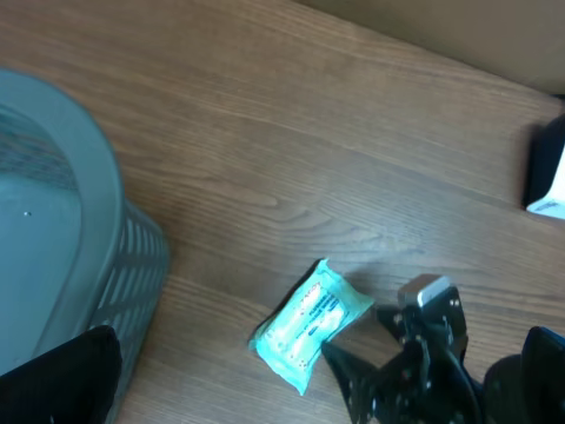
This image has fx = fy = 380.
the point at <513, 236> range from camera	18 in
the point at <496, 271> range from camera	18 in
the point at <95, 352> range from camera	4 in
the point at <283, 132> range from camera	19 in
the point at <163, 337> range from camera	17 in
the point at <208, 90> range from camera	19 in
